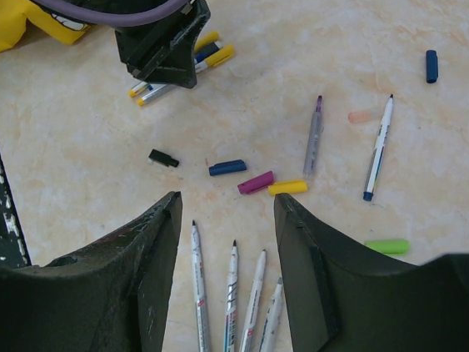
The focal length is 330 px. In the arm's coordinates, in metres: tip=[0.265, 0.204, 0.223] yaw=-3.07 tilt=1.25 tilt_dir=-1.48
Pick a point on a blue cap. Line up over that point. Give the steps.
Blue cap: pixel (234, 166)
Going straight down, the gripper lands at: (241, 247)
Gap right in the image ≈ -0.008 m
Gap up in the image ≈ 0.087 m
Image right, in the arm's axes = (cos(yaw), sin(yaw)) = (cos(-3.07), sin(-3.07)) = (-0.997, -0.072)
Image up, in the arm's axes = (-sin(yaw), cos(yaw)) = (0.072, -0.997)
Move = gap right · image right + gap up · image up = -0.008 · (-0.997, -0.072) + 0.087 · (0.072, -0.997) = (0.014, -0.086) m
Goal = tip + move = (0.265, 0.204) + (0.014, -0.086) = (0.279, 0.118) m
Distance to move = √(0.014² + (-0.086)²) = 0.087 m
Lined up before the move (within 0.02 m)? 0.087 ≥ 0.02, so no
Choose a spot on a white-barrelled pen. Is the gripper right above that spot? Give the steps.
White-barrelled pen: pixel (251, 316)
Going straight down, the gripper lands at: (241, 247)
Gap right in the image ≈ 0.009 m
Gap up in the image ≈ -0.065 m
Image right, in the arm's axes = (cos(yaw), sin(yaw)) = (cos(-3.07), sin(-3.07)) = (-0.997, -0.072)
Image up, in the arm's axes = (-sin(yaw), cos(yaw)) = (0.072, -0.997)
Move = gap right · image right + gap up · image up = 0.009 · (-0.997, -0.072) + (-0.065) · (0.072, -0.997) = (-0.014, 0.064) m
Goal = tip + move = (0.265, 0.204) + (-0.014, 0.064) = (0.251, 0.268) m
Distance to move = √((-0.014)² + 0.064²) = 0.066 m
Lined up (within 0.02 m)? 0.066 ≥ 0.02, so no
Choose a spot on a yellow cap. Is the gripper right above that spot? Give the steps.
Yellow cap: pixel (299, 185)
Going straight down, the gripper lands at: (241, 247)
Gap right in the image ≈ 0.063 m
Gap up in the image ≈ 0.064 m
Image right, in the arm's axes = (cos(yaw), sin(yaw)) = (cos(-3.07), sin(-3.07)) = (-0.997, -0.072)
Image up, in the arm's axes = (-sin(yaw), cos(yaw)) = (0.072, -0.997)
Move = gap right · image right + gap up · image up = 0.063 · (-0.997, -0.072) + 0.064 · (0.072, -0.997) = (-0.058, -0.068) m
Goal = tip + move = (0.265, 0.204) + (-0.058, -0.068) = (0.207, 0.136) m
Distance to move = √((-0.058)² + (-0.068)²) = 0.089 m
Lined up (within 0.02 m)? 0.089 ≥ 0.02, so no
